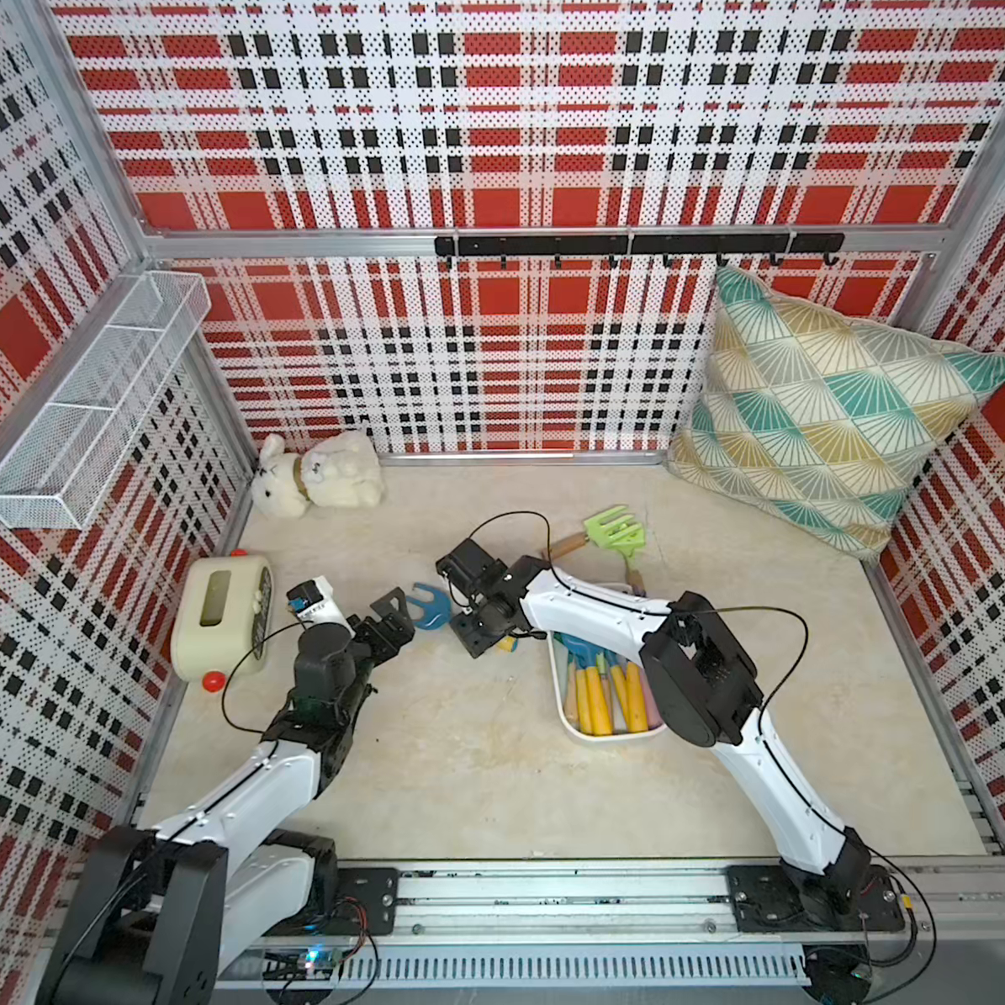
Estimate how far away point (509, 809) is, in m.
0.83
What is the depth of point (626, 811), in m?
0.82
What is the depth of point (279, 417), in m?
1.22
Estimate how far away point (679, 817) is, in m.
0.82
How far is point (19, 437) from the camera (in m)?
0.67
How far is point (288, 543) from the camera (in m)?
1.11
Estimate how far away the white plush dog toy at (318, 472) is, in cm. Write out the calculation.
Endpoints: (316, 437), (319, 506)
Physical span: about 12.6 cm
Span in pixels = sqrt((319 - 316)^2 + (506 - 437)^2) = 69 px
Focal length: about 620 px
Distance = focal length * physical span / span in pixels = 620 * 12.6 / 69 = 113.2 cm
